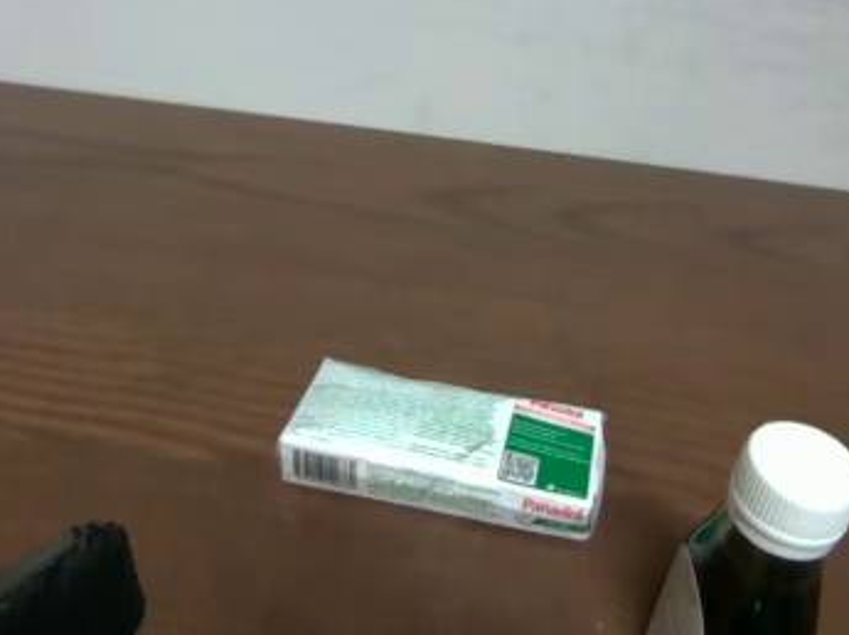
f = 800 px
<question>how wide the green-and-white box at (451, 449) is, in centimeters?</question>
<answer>4.8 cm.</answer>
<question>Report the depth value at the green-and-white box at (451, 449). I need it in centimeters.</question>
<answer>30.4 cm.</answer>
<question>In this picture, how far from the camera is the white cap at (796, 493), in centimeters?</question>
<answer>19.2 cm.</answer>
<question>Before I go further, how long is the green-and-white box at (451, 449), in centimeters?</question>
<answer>12.1 cm.</answer>
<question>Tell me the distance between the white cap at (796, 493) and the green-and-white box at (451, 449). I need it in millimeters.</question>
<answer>144 mm.</answer>
